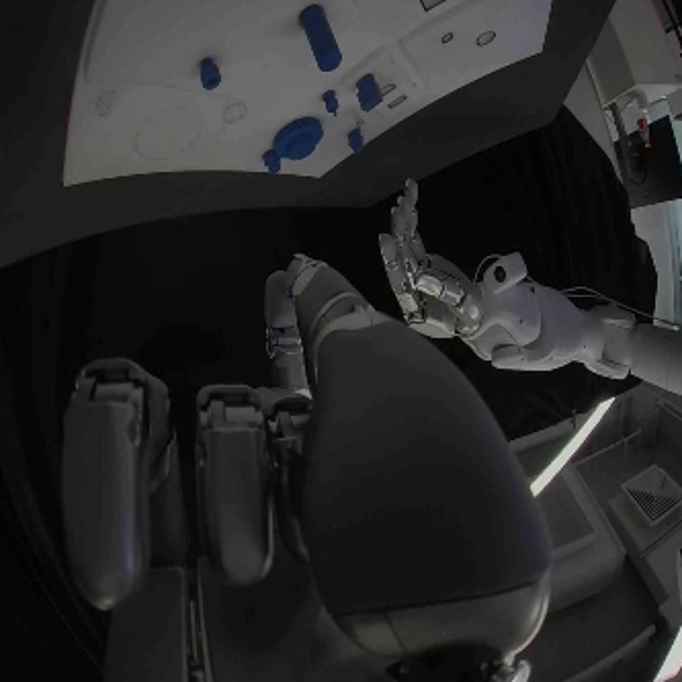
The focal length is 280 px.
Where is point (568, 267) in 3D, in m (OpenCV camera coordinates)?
(1.077, -0.295, 1.024)

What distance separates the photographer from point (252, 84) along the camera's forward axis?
18.5 centimetres

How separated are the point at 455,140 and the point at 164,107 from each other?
0.57 metres

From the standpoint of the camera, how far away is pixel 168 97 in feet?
0.51

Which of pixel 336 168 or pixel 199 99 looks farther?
pixel 336 168

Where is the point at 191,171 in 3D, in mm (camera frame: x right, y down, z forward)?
(-172, -160, 268)

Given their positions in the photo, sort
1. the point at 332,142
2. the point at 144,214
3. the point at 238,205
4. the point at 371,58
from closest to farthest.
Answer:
the point at 371,58 → the point at 144,214 → the point at 332,142 → the point at 238,205

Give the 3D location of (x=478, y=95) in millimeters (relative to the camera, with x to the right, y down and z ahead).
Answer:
(215, -313, 338)

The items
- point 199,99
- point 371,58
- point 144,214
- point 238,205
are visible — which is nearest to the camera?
point 199,99

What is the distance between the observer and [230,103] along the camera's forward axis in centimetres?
20.2

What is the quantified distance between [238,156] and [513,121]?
1.889 ft

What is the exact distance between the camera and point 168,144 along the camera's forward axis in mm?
205

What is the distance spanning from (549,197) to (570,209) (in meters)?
0.12

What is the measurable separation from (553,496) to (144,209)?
2842mm

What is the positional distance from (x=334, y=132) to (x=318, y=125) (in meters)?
0.05

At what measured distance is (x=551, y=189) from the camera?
38.86 inches

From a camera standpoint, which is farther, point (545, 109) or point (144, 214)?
point (545, 109)

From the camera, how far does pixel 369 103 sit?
0.23 meters

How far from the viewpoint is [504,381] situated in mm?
1089

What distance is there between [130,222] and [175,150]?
129mm

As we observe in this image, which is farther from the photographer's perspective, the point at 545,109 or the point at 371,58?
the point at 545,109

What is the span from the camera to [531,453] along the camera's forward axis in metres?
1.93

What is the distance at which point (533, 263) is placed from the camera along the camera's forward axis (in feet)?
3.40
